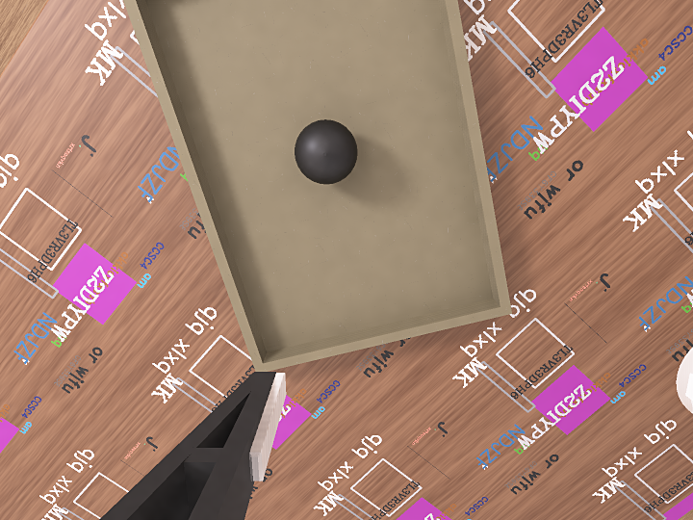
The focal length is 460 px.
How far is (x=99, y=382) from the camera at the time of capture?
1.280ft

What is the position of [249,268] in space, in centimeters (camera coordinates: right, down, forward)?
(-7.5, 0.6, 35.8)

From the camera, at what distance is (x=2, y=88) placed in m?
0.32

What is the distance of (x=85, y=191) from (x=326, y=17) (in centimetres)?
21.7

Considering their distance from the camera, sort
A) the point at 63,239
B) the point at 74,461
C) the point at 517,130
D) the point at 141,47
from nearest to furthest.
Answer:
the point at 141,47
the point at 517,130
the point at 63,239
the point at 74,461

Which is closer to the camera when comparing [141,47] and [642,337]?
[141,47]

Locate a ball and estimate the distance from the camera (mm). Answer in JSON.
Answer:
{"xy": [325, 151], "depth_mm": 291}

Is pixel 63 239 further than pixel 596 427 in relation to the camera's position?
No

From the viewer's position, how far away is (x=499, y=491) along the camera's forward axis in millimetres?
421

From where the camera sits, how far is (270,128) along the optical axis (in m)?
0.33

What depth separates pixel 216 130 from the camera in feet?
1.08

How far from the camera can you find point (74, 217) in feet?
1.15

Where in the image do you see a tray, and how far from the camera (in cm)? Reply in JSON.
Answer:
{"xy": [361, 228], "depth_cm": 34.9}

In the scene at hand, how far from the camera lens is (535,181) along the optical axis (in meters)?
0.34

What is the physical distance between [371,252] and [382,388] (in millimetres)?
121

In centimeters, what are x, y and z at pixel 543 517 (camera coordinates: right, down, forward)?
(18.4, 24.1, 42.9)

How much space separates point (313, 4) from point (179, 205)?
0.17 meters

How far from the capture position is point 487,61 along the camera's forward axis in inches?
12.54

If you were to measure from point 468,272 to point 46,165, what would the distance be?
32.7 centimetres
